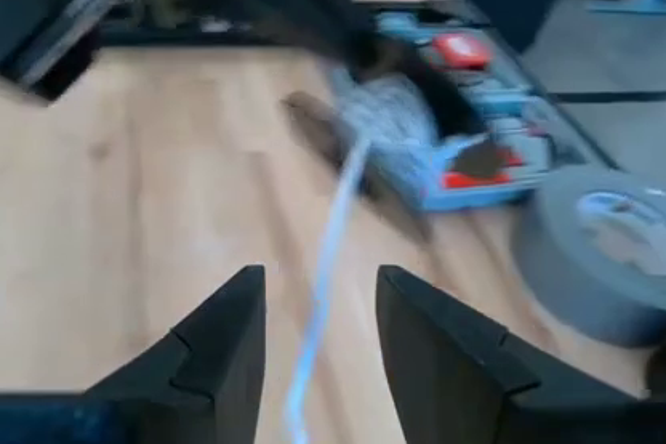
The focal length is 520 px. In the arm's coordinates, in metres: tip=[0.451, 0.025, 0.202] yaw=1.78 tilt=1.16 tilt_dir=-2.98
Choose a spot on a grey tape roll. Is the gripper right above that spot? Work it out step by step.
Grey tape roll: pixel (618, 270)
Spot straight below the gripper: below the picture
Offset right in the picture ≈ 0.238 m
Offset up in the picture ≈ 0.148 m
Picture right, in the arm's axes = (cos(yaw), sin(yaw)) = (cos(1.78), sin(1.78)) = (-0.208, 0.978)
Picture up, in the arm's axes = (-sin(yaw), cos(yaw)) = (-0.978, -0.208)
Move = offset right × picture right + offset up × picture up = 0.238 × (-0.208, 0.978) + 0.148 × (-0.978, -0.208) = (-0.194, 0.202) m
New position = tip + move = (0.451, 0.025) + (-0.194, 0.202) = (0.257, 0.227) m
Distance to move = √((-0.194)² + 0.202²) = 0.280 m
Lined up (within 0.02 m)? 0.280 ≥ 0.02, so no
